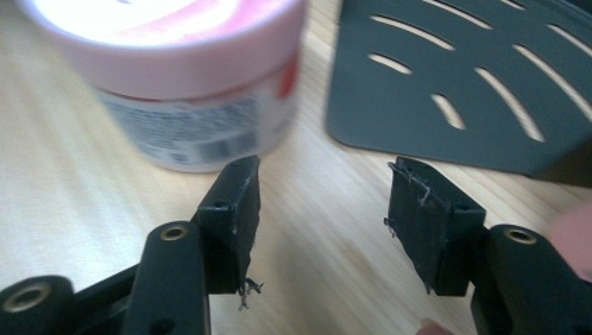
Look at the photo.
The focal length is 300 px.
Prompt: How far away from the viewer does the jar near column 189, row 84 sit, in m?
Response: The jar near column 189, row 84 is at a depth of 0.091 m.

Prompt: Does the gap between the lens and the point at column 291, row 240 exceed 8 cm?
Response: Yes

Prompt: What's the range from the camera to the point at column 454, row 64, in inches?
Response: The point at column 454, row 64 has a depth from the camera of 7.3 in.

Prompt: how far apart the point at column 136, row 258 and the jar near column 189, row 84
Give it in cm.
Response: Measured point to point, the point at column 136, row 258 and the jar near column 189, row 84 are 7.5 cm apart.

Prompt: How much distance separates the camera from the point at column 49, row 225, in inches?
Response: Looking through the camera, the point at column 49, row 225 is about 4.9 in away.

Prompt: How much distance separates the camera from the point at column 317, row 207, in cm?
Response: The distance from the camera to the point at column 317, row 207 is 13.4 cm.

